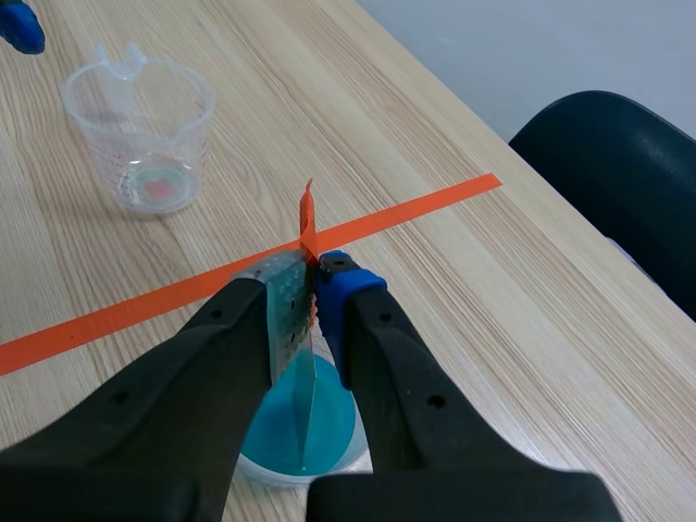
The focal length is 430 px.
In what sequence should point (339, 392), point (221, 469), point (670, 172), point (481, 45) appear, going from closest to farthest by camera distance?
point (221, 469)
point (339, 392)
point (670, 172)
point (481, 45)

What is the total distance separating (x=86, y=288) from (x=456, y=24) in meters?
0.86

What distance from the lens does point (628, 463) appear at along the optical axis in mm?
312

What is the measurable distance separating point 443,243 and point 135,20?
1.416 feet

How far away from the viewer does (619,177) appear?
50.2 cm

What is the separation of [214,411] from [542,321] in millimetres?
348

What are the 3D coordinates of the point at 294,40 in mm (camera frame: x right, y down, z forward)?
(-77, -277, 537)

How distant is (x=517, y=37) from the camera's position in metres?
0.88

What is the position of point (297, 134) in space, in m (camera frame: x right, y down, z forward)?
(-0.058, -0.127, 0.434)

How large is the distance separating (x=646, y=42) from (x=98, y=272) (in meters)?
1.08

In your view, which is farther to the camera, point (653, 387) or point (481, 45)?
point (481, 45)

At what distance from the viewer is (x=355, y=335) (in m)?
0.10

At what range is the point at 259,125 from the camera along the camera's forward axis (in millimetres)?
428

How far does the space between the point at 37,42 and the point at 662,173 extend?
22.55 inches

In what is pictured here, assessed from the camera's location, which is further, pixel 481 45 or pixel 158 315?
pixel 481 45

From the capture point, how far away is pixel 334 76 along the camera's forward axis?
20.19 inches

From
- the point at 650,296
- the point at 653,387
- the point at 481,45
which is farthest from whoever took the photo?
the point at 481,45

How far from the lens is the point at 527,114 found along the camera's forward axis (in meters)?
1.02

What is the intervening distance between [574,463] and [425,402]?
0.30 metres

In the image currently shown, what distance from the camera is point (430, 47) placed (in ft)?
2.96

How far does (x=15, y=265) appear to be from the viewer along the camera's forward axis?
28.5cm

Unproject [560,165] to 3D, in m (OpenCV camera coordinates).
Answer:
(0.261, -0.118, 0.536)

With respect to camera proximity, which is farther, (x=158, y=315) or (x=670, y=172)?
(x=670, y=172)
